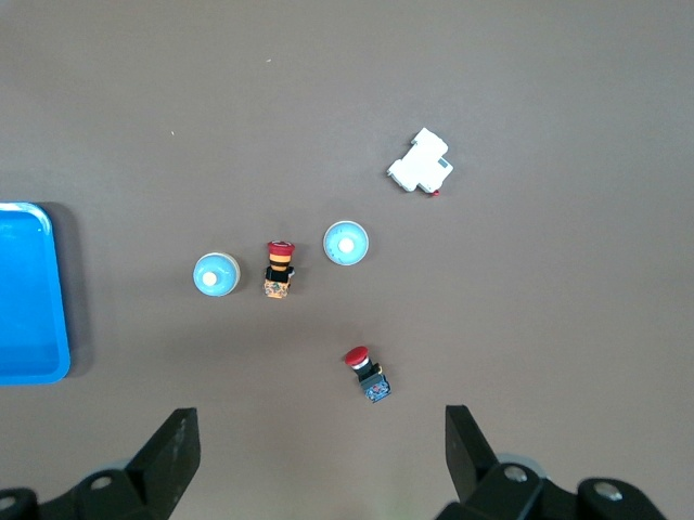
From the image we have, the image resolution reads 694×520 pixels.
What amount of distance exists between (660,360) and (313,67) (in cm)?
67.6

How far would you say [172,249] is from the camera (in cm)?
61.0

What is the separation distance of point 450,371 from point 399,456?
162mm

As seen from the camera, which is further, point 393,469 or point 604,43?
point 393,469

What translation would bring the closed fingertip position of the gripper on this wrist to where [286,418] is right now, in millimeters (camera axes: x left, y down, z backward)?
(87, 185, -489)

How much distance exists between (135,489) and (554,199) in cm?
62.4

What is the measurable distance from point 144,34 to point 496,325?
64.6 centimetres

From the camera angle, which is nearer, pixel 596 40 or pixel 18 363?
pixel 596 40

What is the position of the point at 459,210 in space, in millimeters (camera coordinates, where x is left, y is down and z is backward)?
(-158, -73, -603)

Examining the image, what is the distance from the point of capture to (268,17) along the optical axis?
56.1cm

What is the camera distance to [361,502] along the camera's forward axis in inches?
26.59

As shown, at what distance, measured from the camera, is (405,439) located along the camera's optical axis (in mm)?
659

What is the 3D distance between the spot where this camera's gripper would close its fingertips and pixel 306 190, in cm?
46.7

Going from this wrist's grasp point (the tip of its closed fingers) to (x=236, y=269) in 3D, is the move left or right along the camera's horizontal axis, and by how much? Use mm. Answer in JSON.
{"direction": "left", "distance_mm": 149}

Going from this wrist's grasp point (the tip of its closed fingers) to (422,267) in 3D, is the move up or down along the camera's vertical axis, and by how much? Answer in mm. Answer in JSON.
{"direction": "up", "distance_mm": 52}

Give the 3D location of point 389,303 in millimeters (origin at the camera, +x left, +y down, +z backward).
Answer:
(-60, 63, -625)

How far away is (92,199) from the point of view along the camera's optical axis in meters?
0.60

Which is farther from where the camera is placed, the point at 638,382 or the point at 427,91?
the point at 638,382

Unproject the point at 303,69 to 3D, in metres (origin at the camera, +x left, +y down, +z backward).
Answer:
(0.063, -0.263, -0.571)

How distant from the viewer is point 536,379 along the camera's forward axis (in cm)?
64.4

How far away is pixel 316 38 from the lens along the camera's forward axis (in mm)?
565

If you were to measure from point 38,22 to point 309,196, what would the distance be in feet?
1.41

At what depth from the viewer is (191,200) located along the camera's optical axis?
0.60 metres

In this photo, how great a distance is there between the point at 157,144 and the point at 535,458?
746 millimetres

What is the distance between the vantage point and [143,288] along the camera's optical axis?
619 millimetres
